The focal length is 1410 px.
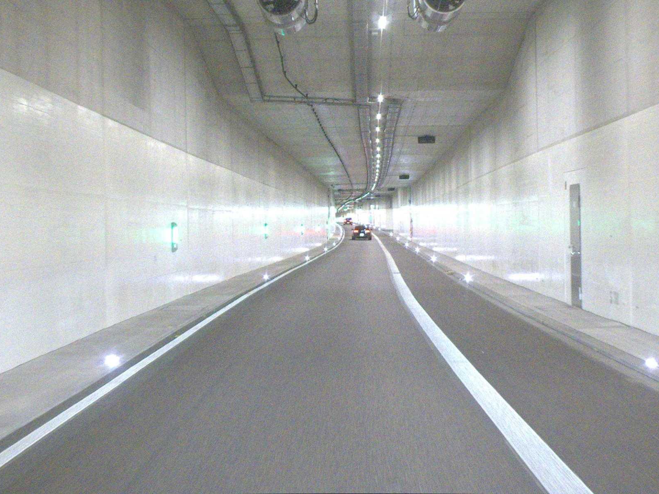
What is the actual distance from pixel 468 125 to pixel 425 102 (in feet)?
37.1

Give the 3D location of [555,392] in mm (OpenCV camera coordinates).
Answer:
(2028, 1299, 12632)

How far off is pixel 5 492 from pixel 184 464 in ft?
4.20

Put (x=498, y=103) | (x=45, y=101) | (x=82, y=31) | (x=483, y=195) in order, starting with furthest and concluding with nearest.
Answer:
(x=483, y=195) → (x=498, y=103) → (x=82, y=31) → (x=45, y=101)

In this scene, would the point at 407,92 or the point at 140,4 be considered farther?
the point at 407,92

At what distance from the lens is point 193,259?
2852 cm

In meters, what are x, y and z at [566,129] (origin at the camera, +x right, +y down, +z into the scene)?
(4.60, -2.26, 27.26)

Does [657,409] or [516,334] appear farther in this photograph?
[516,334]

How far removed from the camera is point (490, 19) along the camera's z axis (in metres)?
31.2

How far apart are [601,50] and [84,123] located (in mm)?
9194

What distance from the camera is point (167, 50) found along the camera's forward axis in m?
26.0

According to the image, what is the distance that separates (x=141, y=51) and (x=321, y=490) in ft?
51.1

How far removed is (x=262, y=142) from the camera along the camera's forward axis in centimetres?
4659

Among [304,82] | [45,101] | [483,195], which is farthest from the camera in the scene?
[483,195]

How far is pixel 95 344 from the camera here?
18.0 m

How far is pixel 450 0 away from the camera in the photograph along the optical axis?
23044mm

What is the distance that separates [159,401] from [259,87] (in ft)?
77.7

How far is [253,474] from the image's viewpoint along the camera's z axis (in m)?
8.67

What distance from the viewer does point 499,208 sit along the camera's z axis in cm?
4330

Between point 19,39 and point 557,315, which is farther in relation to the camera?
point 557,315

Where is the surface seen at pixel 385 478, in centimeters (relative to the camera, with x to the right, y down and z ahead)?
(34, 140, 859)

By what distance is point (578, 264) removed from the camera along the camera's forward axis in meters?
26.5

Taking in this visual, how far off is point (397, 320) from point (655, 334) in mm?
5010
